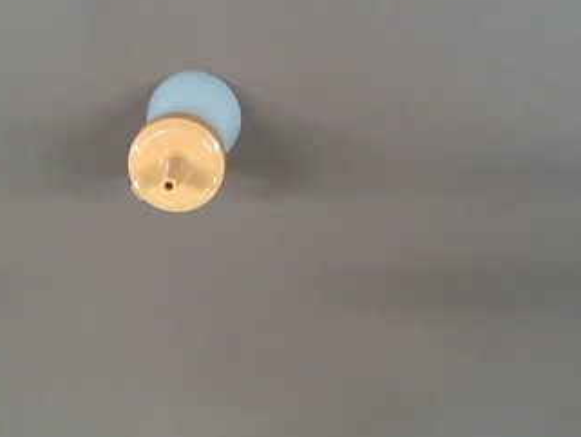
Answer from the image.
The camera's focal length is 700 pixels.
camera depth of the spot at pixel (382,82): 532 mm
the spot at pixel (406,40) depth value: 524 mm
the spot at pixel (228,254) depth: 565 mm
